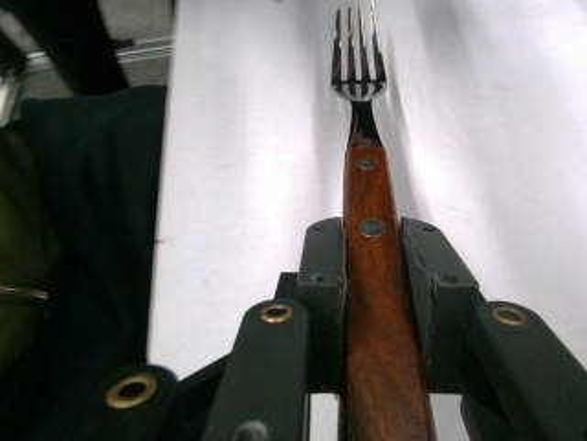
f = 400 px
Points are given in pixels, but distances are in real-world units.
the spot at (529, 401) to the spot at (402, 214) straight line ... 12.2 centimeters
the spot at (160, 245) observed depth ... 17.8 centimeters
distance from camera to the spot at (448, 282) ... 7.0 centimeters
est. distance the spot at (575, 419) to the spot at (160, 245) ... 16.2 centimeters
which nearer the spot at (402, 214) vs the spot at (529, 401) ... the spot at (529, 401)
